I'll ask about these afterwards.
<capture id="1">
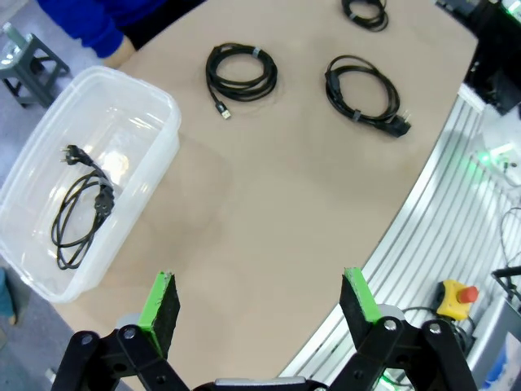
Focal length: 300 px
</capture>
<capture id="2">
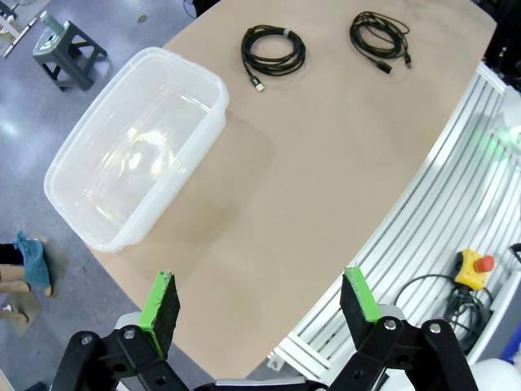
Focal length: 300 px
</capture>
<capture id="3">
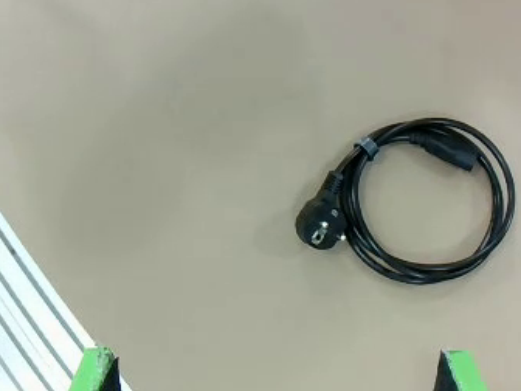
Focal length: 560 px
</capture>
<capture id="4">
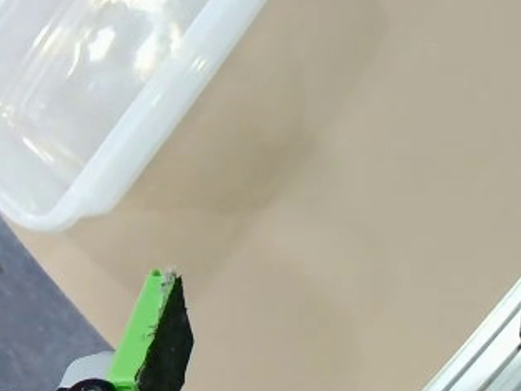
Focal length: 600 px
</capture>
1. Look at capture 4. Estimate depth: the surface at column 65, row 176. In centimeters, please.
Estimated at 54.4 centimetres.
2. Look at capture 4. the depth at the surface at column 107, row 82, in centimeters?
I'd estimate 54.9 centimetres.
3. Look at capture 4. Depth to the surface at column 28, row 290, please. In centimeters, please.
155.0 centimetres.
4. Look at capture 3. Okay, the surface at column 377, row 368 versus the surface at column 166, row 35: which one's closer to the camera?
I'd say the surface at column 377, row 368.
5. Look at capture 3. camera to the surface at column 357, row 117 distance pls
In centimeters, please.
Roughly 49.7 centimetres.
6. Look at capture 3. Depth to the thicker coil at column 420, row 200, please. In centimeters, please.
Looks like 47.4 centimetres.
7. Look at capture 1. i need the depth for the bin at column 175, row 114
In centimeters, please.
That's 37.8 centimetres.
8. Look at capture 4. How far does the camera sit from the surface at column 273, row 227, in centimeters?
Maybe 51.2 centimetres.
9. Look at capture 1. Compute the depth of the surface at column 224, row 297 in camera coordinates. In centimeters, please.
Estimated at 43.0 centimetres.
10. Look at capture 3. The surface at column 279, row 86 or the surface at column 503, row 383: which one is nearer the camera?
The surface at column 503, row 383, by the look of it.
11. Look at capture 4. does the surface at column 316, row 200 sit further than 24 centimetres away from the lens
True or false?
true
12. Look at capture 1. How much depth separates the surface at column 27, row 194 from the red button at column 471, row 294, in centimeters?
by 10.1 centimetres
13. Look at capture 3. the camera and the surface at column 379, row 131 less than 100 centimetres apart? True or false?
true
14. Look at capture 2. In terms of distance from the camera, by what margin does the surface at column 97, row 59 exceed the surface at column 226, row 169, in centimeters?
About 117.6 centimetres further away.
